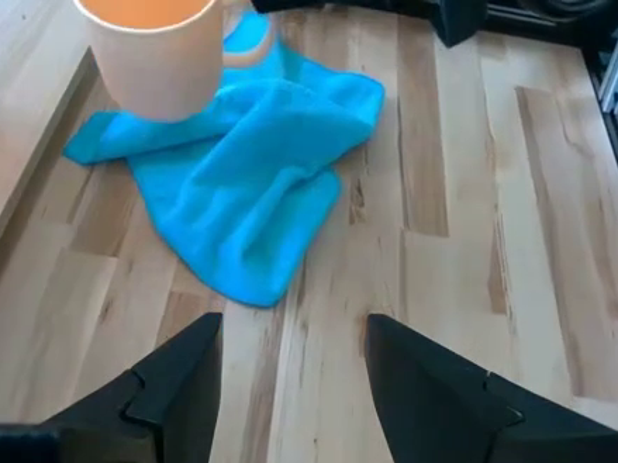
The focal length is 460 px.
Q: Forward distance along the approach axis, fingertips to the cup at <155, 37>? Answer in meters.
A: 0.178
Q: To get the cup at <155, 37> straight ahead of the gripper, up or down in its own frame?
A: up
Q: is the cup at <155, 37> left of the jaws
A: yes
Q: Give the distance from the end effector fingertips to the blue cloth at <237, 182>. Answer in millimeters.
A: 284
